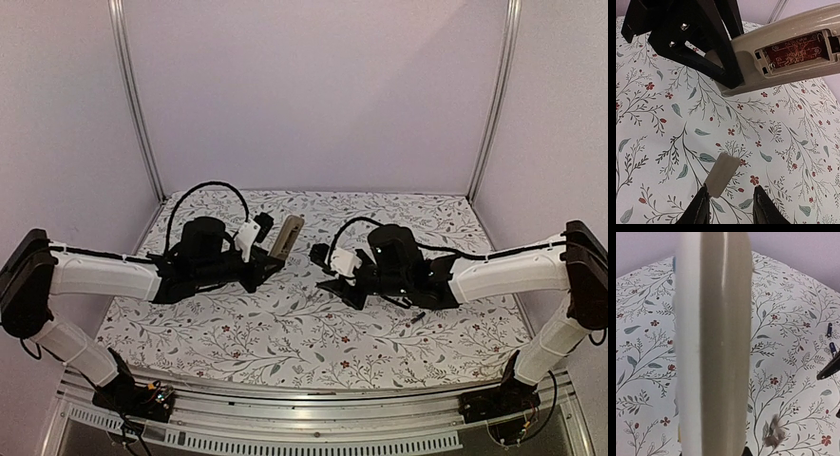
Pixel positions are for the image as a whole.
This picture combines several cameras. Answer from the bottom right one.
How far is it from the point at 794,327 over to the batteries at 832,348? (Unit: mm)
~91 mm

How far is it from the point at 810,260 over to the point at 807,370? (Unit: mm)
~470 mm

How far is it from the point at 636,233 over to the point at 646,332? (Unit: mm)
~316 mm

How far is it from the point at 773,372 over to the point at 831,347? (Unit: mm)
~153 mm

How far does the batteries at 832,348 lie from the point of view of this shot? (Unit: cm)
~37.2 cm

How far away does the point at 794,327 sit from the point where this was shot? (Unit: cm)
~40.7 cm

